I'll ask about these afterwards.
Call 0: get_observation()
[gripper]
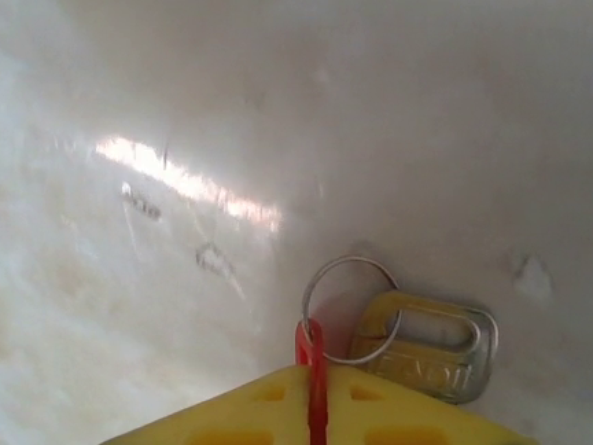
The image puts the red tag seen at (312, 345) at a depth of 95 millimeters.
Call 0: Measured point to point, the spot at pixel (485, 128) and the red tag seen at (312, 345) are 46 millimeters apart.
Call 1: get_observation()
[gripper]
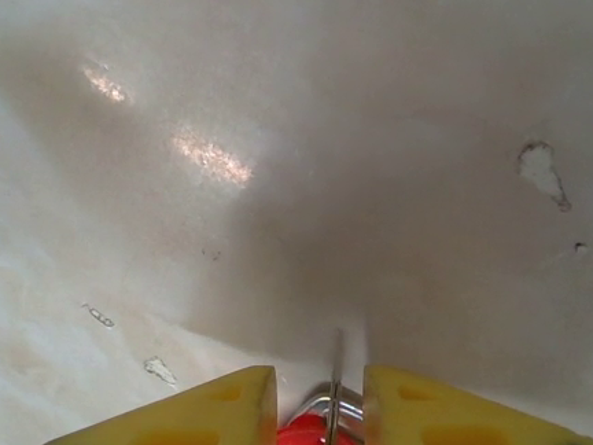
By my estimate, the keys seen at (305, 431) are 108 millimeters from the camera.
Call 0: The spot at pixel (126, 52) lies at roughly 91 millimeters from the camera.
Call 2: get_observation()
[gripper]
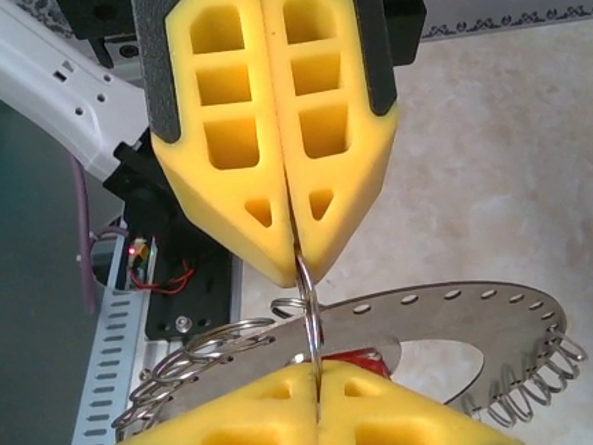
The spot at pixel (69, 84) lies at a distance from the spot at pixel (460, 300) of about 336 millimeters.
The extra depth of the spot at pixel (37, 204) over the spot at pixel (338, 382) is 499 millimeters.
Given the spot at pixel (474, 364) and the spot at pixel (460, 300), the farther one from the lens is the spot at pixel (474, 364).
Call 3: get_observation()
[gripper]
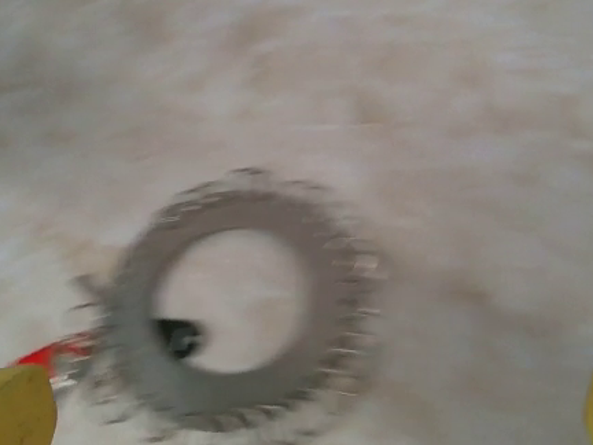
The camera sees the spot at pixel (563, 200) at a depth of 319 millimeters.
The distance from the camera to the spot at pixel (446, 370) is 277 millimeters.
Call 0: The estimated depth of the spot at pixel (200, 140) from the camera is 93 millimeters.
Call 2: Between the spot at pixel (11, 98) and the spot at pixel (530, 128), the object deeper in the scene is the spot at pixel (530, 128).
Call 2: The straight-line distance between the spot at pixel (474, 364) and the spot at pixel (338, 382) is 362 millimeters.
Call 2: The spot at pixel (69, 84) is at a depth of 374 millimeters.
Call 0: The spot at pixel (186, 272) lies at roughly 103 millimeters from the camera.
